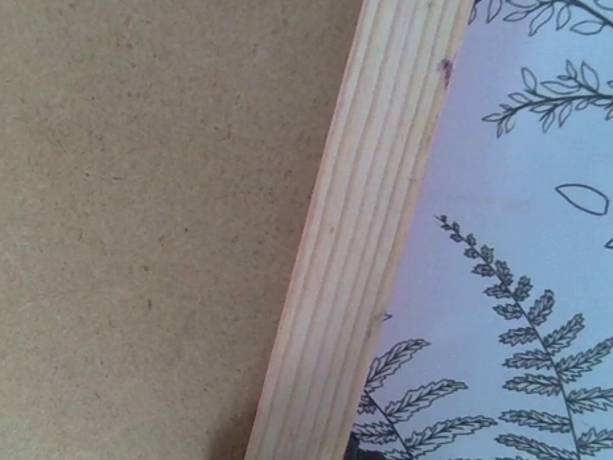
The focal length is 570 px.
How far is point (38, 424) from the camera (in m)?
0.103
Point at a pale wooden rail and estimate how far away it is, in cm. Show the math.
Pixel: (416, 3)
Opposite edges: (292, 273), (387, 299)
Size in pixels = sqrt((387 - 292)**2 + (299 - 273)**2) = 98 px
Physical size ~ 1.4 cm
Depth = focal length * physical size / size in pixels = 570 * 1.4 / 98 = 8.1 cm
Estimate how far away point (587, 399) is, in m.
0.095
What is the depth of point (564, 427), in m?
0.096
